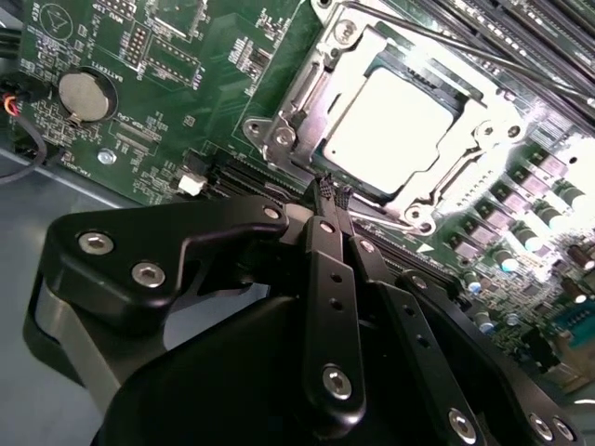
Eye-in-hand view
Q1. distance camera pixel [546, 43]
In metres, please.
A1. around 0.135 metres

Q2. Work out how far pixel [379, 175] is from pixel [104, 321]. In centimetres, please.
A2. around 12.1 centimetres

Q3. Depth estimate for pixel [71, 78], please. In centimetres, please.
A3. around 14.5 centimetres

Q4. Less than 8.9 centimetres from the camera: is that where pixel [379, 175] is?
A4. no

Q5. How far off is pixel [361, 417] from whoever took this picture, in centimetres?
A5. around 6.2 centimetres

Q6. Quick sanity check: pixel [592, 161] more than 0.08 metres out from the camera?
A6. yes

